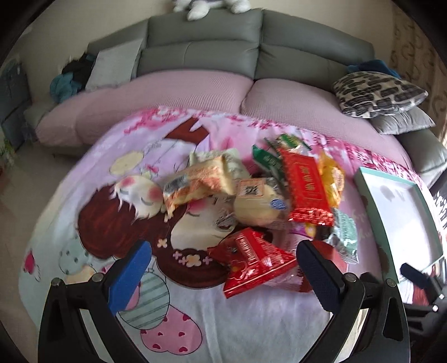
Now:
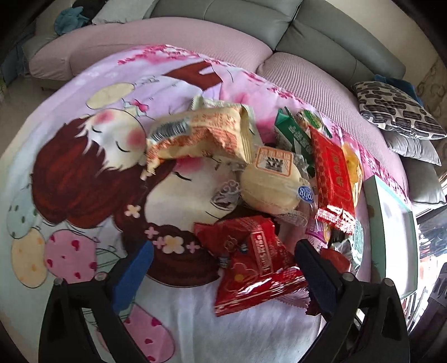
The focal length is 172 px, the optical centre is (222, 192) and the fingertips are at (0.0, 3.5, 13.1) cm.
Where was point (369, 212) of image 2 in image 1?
[364, 202]
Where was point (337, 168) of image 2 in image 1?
[307, 177]
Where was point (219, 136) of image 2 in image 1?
[208, 182]
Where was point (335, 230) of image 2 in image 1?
[318, 225]
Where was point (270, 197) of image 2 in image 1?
[254, 214]
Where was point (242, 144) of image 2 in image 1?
[226, 182]
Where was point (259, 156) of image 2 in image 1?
[240, 187]
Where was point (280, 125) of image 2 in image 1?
[257, 157]
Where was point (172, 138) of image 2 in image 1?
[179, 189]
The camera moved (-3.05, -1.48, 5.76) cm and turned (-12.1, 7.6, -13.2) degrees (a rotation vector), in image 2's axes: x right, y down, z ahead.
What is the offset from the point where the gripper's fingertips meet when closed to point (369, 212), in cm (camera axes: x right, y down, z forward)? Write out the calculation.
Same point in image 1: (364, 202)
Lens distortion: too large to triangulate
Depth ~ 20.7 cm
Right of the camera ~ 24.6 cm
Down from the camera ~ 3.5 cm
From the fingertips = (right, down, depth) - fingertips = (24.6, 3.5, 20.7) - (0.0, 3.5, 13.1) = (24.6, 0.0, 7.6) cm
Between the fingers? no
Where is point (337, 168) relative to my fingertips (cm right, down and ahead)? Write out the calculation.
Same point in image 1: (307, 177)
Lens distortion: too large to triangulate
Depth ~ 14.5 cm
Right of the camera ~ 11.7 cm
Down from the camera ~ -2.4 cm
From the fingertips = (right, down, depth) - fingertips = (11.7, -2.4, 14.5) - (0.0, 3.5, 13.1) = (11.7, -5.9, 1.4) cm
Between the fingers? no
